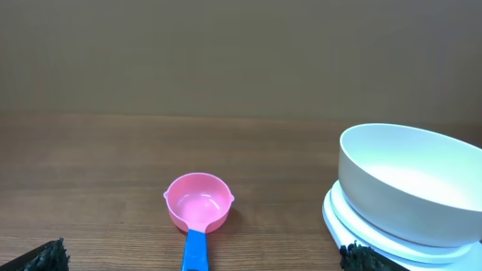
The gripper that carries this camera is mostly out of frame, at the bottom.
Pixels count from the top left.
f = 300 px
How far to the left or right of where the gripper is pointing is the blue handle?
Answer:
About 1.6 centimetres to the left.
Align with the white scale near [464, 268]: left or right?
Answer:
The answer is right.
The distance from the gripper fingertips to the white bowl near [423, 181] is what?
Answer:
About 36.6 centimetres from the white bowl.
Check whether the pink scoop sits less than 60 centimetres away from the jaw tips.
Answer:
Yes
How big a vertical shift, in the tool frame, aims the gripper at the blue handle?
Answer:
14.0 centimetres down in the wrist view.
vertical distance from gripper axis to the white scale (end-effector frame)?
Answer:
Should be 15.0 centimetres down.
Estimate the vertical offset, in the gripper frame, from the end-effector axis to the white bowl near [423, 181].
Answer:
Shift 11.4 centimetres down.
